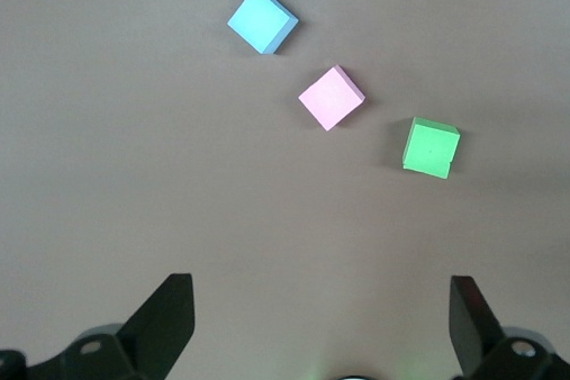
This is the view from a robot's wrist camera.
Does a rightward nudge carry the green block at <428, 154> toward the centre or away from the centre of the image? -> away from the centre
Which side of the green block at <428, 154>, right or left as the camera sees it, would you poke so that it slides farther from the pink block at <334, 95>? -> left
